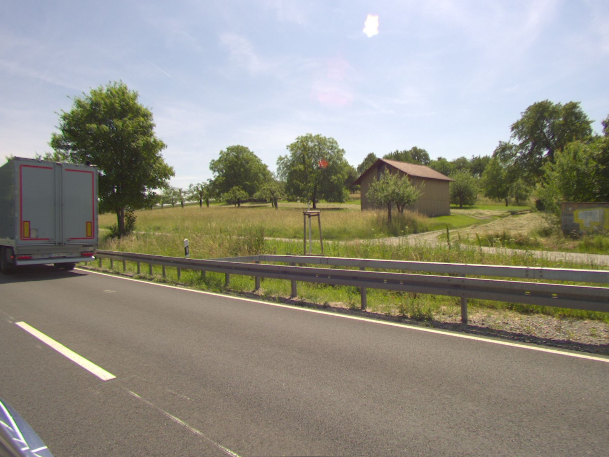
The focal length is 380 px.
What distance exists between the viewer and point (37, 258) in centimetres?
1197

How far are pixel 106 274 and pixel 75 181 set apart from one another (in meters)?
4.23

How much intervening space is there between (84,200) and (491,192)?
79408mm

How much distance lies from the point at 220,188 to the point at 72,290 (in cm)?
6517

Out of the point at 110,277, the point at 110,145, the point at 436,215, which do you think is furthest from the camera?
the point at 436,215

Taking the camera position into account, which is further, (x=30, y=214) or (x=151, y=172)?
(x=151, y=172)

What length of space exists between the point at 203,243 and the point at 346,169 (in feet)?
159

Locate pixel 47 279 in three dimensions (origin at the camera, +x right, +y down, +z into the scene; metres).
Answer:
(-8.88, 1.70, 13.25)

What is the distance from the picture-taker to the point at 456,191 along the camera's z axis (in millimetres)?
66005

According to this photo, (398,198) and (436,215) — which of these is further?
(436,215)

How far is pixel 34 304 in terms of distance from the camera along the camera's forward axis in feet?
27.4

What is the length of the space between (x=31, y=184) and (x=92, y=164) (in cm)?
188

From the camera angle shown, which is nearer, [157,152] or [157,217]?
[157,152]

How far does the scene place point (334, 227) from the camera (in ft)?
85.5

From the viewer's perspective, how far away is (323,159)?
6156cm

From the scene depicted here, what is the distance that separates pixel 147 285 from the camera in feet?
37.7

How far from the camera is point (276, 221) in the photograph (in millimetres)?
34813

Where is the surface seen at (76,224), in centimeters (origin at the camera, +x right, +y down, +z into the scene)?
(-745, -12, 1251)

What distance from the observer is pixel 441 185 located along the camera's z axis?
153ft

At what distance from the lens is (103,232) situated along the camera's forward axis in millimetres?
13155

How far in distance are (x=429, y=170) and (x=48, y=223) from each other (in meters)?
45.3

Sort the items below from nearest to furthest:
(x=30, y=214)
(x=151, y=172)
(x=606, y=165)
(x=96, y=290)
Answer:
1. (x=96, y=290)
2. (x=30, y=214)
3. (x=606, y=165)
4. (x=151, y=172)

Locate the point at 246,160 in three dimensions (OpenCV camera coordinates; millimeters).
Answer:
(-11299, -13048, 75076)
